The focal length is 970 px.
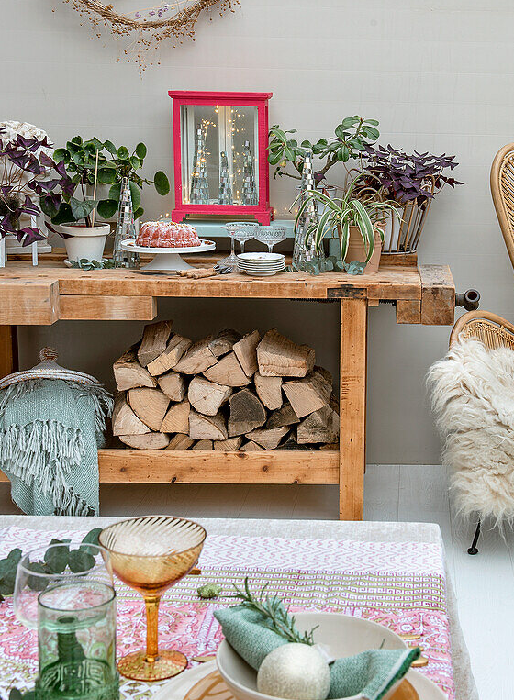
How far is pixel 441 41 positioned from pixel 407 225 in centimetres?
62

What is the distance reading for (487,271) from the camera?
3.32m

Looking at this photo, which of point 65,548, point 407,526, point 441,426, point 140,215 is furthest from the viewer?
point 140,215

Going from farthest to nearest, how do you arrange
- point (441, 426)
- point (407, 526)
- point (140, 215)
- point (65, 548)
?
1. point (140, 215)
2. point (441, 426)
3. point (407, 526)
4. point (65, 548)

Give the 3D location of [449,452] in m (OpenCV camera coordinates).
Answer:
(0.51, 0.27, 2.61)

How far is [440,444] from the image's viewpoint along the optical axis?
11.2 ft

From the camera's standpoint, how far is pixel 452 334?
2.73 metres

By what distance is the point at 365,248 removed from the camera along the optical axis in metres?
2.84

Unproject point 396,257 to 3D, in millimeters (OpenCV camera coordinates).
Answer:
(438, -292, 3092)

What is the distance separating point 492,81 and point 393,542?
2.19 metres

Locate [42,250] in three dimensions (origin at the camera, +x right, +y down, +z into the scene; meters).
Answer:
(-0.68, -0.32, 3.09)

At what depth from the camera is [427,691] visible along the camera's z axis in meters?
0.96

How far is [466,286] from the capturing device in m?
3.33

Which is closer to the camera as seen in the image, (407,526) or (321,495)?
(407,526)

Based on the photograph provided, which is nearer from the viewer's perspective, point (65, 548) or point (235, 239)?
point (65, 548)

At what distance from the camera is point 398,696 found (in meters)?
0.94

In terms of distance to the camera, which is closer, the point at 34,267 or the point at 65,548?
the point at 65,548

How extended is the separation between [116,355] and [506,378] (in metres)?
1.38

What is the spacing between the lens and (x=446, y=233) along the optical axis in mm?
3305

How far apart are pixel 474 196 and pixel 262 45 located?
2.83 feet

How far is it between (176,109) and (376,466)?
4.57ft

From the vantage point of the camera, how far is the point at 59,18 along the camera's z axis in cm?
323
